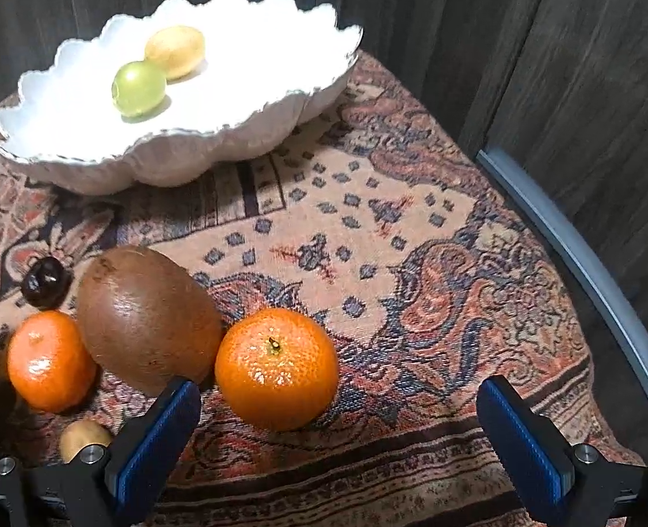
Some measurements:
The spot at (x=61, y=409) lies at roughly 11.4 centimetres from the camera.
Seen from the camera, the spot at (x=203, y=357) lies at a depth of 12.2 centimetres.
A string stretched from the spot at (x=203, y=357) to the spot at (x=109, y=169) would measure 10.5 centimetres.
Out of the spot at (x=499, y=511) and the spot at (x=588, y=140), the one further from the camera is the spot at (x=588, y=140).
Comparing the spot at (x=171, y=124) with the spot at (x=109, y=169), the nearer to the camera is the spot at (x=109, y=169).
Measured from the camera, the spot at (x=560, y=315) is 17.2 centimetres away.
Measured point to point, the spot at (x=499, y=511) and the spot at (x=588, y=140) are 29.9 centimetres apart.
